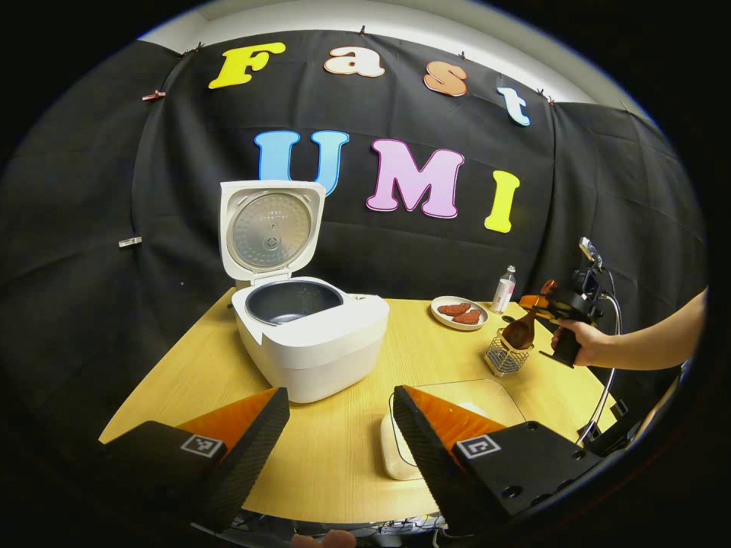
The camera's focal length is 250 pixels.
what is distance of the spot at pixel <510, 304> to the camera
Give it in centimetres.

Roughly 94 centimetres from the viewpoint.

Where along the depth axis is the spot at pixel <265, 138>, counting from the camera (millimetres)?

That's 665 millimetres.

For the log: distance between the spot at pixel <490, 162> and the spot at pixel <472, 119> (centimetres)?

I'd say 22 centimetres.

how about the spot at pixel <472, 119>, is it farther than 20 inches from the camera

Yes.

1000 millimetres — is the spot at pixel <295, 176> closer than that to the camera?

Yes.

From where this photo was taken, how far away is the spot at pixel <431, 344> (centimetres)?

It's about 62 centimetres away.

